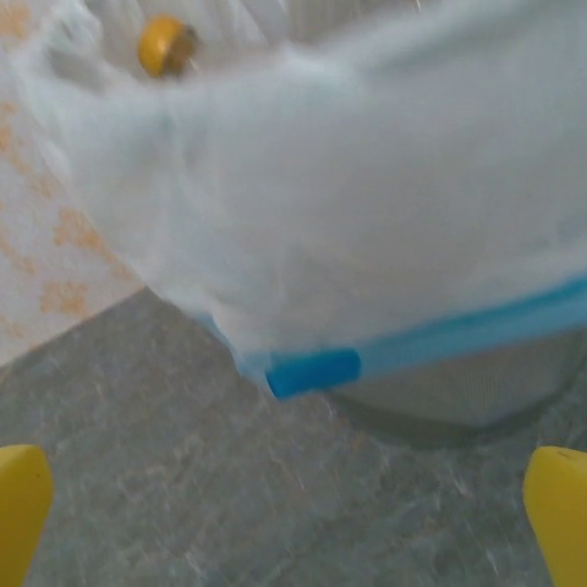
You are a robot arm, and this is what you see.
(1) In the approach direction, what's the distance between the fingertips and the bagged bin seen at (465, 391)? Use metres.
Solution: Around 0.138 m.
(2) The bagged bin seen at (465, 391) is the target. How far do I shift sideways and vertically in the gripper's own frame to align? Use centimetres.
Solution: Right: 9.6 cm; down: 9.0 cm.
